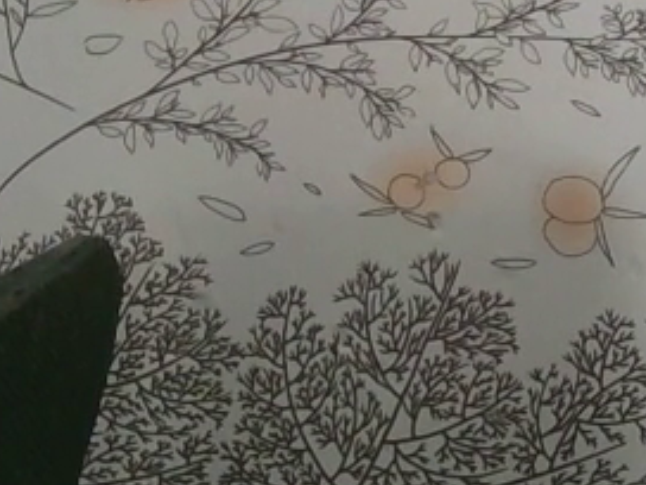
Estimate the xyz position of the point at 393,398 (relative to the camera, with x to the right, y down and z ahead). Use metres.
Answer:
(0.012, 0.027, 0.165)

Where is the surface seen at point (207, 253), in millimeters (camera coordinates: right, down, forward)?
(-20, 2, 170)

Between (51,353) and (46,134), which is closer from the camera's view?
(51,353)

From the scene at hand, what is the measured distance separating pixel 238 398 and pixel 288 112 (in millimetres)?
52

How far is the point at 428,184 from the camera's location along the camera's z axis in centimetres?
17.0

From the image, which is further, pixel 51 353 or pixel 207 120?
pixel 207 120

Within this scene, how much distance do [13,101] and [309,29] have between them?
0.185ft

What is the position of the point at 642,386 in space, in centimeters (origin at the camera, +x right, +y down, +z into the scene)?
(5.7, 2.5, 16.4)

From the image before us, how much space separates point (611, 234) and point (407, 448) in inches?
2.08

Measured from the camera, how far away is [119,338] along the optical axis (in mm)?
168

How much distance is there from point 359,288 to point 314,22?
5.1 cm

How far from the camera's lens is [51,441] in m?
0.13

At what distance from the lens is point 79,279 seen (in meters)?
0.14

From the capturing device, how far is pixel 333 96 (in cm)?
17.3

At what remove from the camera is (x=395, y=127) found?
0.563 feet

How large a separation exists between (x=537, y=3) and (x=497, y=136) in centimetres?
2.8

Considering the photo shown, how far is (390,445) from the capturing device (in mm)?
164

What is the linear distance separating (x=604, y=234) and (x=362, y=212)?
4.4cm

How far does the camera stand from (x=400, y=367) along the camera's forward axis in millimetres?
166

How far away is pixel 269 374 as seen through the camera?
16.6 centimetres

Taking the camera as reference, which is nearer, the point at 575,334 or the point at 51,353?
the point at 51,353
